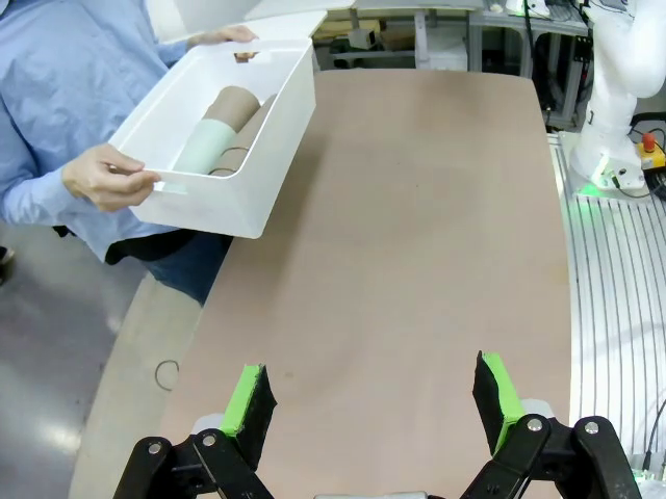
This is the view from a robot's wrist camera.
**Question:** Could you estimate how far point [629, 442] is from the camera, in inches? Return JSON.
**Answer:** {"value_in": 18.3}

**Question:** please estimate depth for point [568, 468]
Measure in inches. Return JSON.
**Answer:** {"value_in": 3.1}

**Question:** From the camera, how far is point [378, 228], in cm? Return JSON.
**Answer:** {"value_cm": 65.9}

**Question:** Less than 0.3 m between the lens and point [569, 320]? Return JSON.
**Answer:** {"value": false}

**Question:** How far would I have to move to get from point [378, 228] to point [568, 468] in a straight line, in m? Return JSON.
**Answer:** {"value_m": 0.590}

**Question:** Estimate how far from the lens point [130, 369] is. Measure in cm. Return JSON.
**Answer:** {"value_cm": 164.0}

